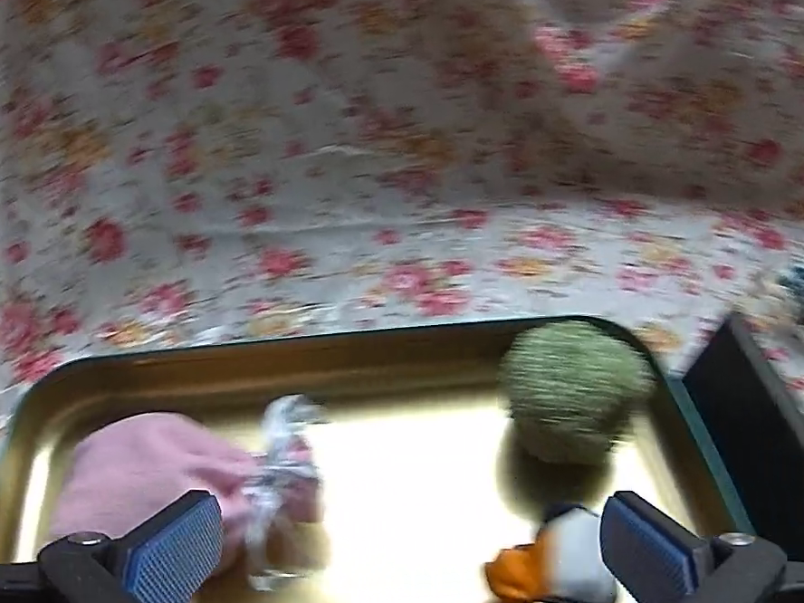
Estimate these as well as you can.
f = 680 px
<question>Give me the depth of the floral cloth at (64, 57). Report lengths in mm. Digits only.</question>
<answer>350</answer>
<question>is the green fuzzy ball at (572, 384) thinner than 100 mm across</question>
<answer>Yes</answer>
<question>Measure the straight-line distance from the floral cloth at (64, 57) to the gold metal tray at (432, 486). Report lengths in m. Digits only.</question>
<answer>0.333</answer>
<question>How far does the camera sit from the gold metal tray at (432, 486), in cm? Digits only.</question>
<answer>28.7</answer>
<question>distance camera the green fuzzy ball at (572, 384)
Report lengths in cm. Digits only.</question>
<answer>26.8</answer>
